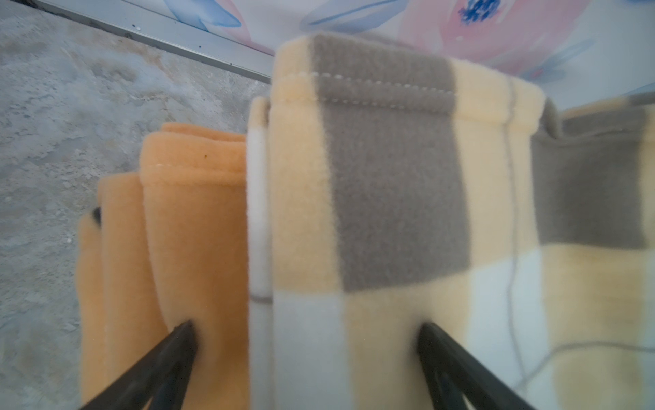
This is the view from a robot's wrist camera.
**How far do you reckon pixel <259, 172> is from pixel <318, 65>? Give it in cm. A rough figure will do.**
Approximately 4 centimeters

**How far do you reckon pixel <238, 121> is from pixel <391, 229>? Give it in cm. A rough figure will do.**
Approximately 15 centimeters

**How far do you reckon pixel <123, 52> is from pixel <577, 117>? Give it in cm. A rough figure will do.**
Approximately 28 centimeters

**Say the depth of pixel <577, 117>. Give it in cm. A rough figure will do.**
Approximately 11 centimeters

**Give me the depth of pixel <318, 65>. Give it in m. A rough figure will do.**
Approximately 0.07 meters

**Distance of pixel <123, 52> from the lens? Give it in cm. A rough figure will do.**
Approximately 16 centimeters

